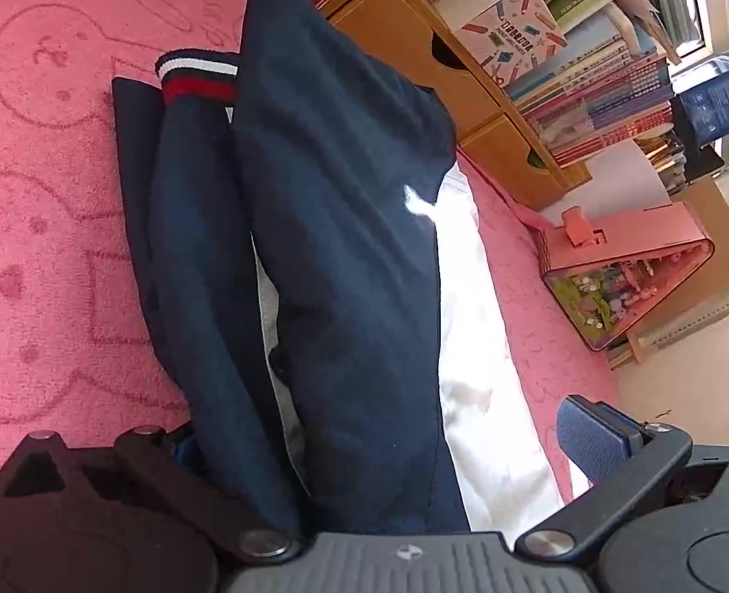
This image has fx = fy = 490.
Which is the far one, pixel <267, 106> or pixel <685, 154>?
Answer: Pixel <685, 154>
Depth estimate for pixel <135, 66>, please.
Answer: Around 188 mm
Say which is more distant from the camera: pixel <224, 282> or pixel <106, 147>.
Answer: Pixel <106, 147>
